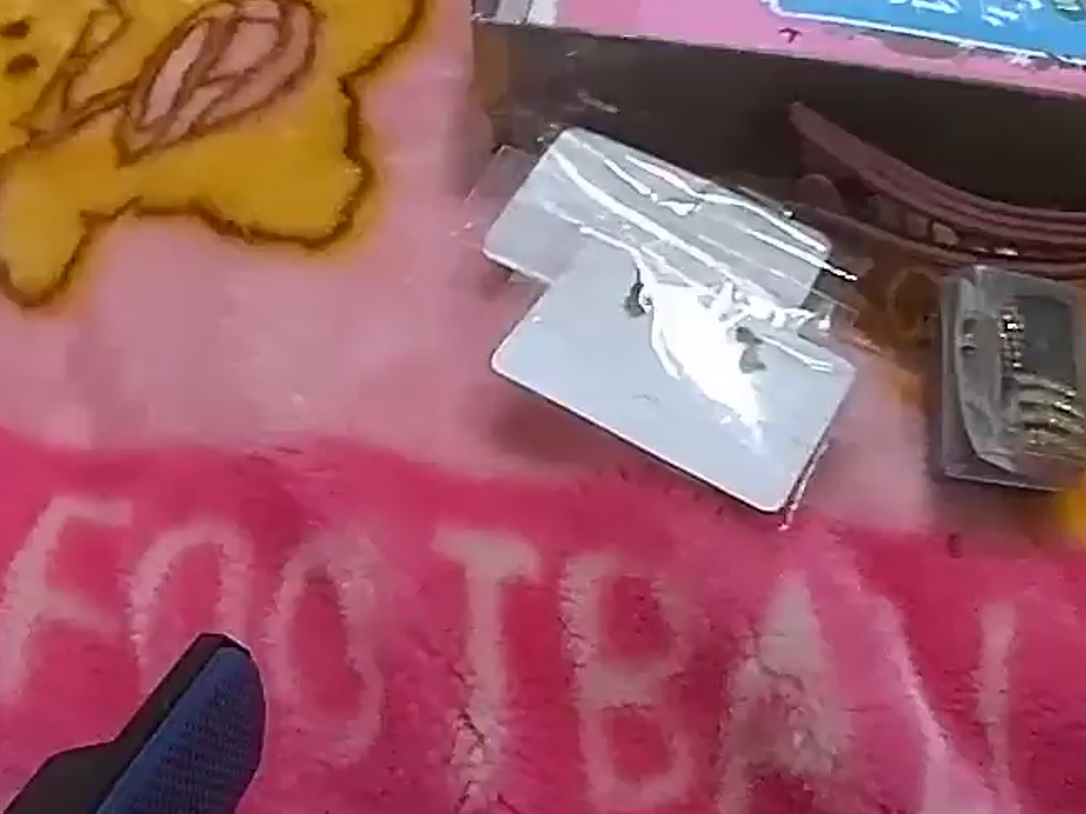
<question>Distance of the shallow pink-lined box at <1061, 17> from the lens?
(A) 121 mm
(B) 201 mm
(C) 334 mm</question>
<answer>C</answer>
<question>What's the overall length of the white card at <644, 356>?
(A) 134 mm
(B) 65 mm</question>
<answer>B</answer>
